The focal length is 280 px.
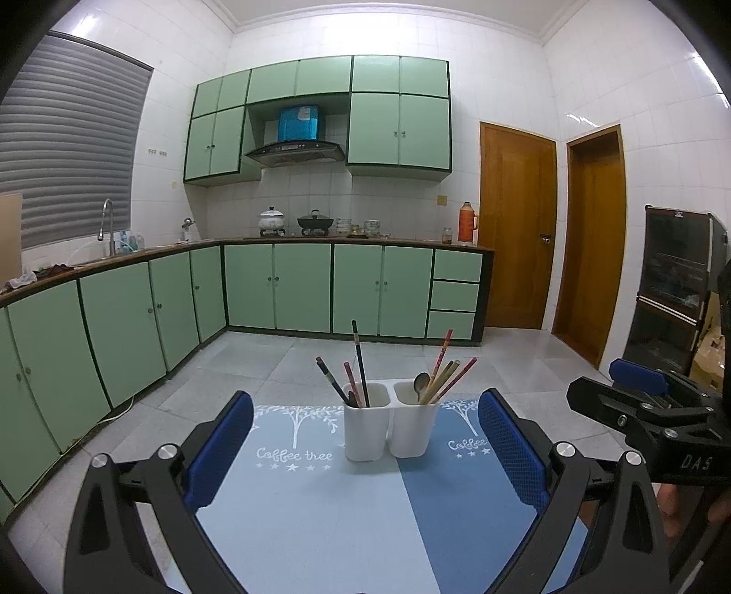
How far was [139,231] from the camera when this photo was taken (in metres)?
1.57

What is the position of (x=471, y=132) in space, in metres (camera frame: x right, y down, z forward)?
(0.994, -1.674, 2.102)

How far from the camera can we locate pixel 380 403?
0.43 meters

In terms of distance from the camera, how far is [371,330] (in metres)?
2.17

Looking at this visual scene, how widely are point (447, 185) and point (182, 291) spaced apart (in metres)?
2.32

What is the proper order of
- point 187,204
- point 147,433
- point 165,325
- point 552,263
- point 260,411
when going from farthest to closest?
point 552,263 → point 187,204 → point 165,325 → point 147,433 → point 260,411

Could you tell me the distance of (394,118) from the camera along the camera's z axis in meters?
1.75

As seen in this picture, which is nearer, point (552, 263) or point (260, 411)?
point (260, 411)

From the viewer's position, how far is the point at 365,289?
2072 mm

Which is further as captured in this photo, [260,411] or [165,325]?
[165,325]

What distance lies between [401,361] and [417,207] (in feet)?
4.53

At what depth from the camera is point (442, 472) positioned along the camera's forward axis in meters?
0.40

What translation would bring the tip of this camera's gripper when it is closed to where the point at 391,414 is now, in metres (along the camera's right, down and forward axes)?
(0.038, 0.118, 0.263)

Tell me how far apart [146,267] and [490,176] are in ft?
9.17

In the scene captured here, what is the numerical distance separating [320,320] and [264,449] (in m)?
1.76

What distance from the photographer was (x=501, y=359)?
191.9 centimetres

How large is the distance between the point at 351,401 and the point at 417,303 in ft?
5.71

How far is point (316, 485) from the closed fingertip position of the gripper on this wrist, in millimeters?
339

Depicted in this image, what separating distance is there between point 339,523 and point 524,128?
10.396 feet

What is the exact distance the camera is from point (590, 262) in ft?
6.62

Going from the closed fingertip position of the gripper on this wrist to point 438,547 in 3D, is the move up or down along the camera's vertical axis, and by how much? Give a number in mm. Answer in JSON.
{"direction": "down", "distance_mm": 273}

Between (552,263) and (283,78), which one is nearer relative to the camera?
(283,78)

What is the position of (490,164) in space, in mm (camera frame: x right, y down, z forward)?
(1177, -1378, 2185)

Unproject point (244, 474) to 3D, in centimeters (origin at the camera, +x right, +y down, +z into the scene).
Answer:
(-19.5, 26.2, 36.4)

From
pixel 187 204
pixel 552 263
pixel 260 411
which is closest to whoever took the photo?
pixel 260 411

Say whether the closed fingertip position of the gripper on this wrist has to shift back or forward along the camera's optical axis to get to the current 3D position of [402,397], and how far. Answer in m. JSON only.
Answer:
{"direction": "forward", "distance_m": 0.309}

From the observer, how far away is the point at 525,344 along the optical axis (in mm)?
2213
